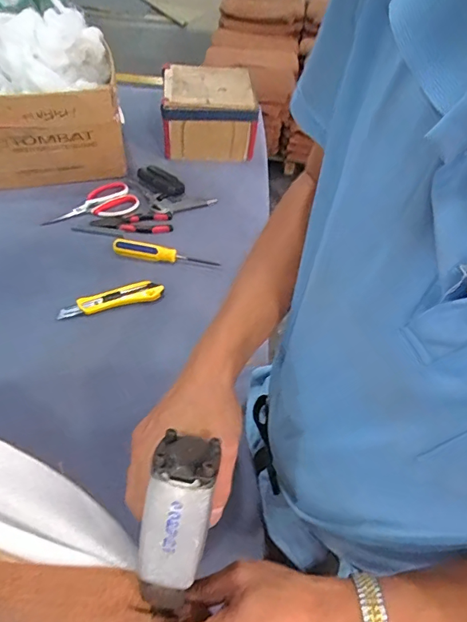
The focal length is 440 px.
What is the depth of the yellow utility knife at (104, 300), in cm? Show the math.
Opposite edges: (61, 309), (164, 288)
Real span parallel to the image plane ~ 17.4 cm
Span in the image = sqrt((164 - 61)**2 + (309 - 288)**2) = 105 px
Distance = focal length * real span / span in the image = 440 * 17.4 / 105 = 72.9 cm
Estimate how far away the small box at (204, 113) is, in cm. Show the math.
Opposite edges: (160, 112), (259, 112)
Real span parallel to the image plane ~ 23.0 cm
Span in the image = 259 - 160 = 99 px
Distance = focal length * real span / span in the image = 440 * 23.0 / 99 = 102.2 cm
